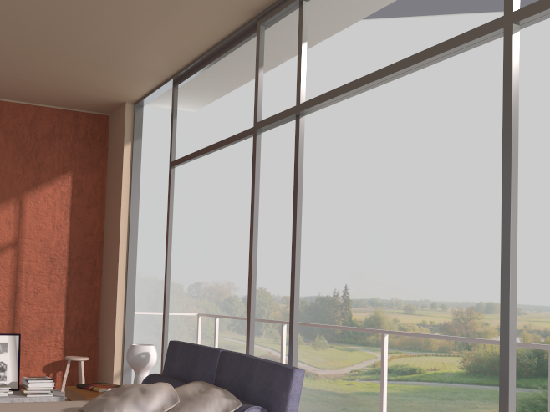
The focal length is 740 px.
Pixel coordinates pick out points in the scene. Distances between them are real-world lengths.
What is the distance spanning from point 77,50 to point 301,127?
229cm

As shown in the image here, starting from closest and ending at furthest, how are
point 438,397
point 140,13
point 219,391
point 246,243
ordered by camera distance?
point 219,391, point 140,13, point 438,397, point 246,243

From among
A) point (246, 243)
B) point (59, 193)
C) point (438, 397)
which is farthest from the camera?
point (246, 243)

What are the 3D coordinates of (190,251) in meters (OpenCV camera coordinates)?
(-2.85, 1.51, 24.70)

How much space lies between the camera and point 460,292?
75.1ft

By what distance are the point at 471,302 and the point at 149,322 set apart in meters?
10.4

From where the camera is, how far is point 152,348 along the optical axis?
16.6ft

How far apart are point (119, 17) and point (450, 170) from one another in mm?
19401

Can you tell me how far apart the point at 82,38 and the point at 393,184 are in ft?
61.9

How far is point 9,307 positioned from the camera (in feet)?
23.5

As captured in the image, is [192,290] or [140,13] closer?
[140,13]

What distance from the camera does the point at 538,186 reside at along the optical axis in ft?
75.0

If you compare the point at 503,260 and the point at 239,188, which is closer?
the point at 503,260

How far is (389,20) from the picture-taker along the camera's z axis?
80.1 ft

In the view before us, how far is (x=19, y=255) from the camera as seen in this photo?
7.28m

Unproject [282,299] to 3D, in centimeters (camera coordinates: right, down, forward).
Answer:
(25, 303, 2389)

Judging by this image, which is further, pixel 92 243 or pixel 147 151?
pixel 147 151

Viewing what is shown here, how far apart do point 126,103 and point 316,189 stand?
17.0 metres

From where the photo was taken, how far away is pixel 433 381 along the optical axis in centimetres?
2269

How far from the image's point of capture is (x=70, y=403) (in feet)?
14.7

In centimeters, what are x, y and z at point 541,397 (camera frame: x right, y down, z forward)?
(784, 565, 2205)

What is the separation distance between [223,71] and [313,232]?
703 inches

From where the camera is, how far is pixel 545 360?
22168 millimetres
